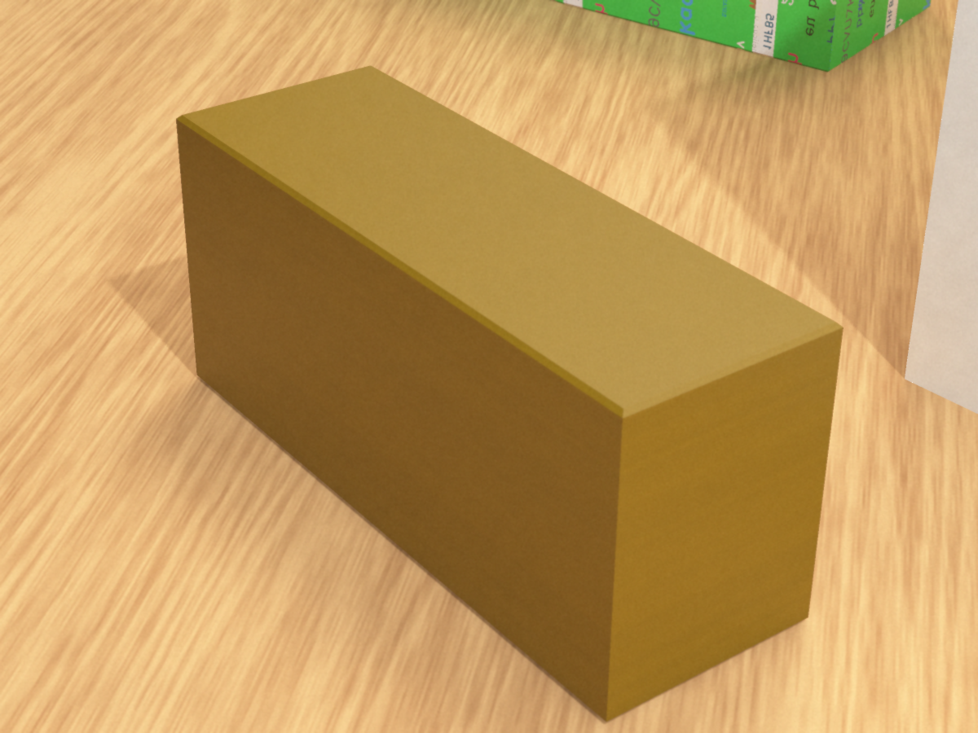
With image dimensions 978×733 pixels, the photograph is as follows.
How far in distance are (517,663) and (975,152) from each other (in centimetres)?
13.9

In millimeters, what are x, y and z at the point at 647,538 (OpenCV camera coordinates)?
(25, 27, 298)

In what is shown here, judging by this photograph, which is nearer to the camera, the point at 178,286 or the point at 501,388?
the point at 501,388

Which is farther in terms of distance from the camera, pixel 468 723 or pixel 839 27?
pixel 839 27

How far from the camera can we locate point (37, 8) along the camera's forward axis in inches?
23.54

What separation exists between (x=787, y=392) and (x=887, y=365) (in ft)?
0.382

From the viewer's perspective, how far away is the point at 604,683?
0.309m

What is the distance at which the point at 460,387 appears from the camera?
31.7 centimetres

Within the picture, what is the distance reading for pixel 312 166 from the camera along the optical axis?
13.95 inches

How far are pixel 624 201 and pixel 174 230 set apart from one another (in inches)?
4.46

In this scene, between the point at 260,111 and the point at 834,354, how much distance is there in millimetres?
132

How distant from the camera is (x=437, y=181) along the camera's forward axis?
349 mm

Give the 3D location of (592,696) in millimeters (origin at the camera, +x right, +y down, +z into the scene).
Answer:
(17, 55, 313)

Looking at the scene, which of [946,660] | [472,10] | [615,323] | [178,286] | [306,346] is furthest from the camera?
[472,10]

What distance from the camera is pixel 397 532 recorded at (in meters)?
0.352

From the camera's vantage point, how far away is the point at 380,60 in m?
0.563

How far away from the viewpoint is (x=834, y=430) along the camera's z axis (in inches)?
15.38
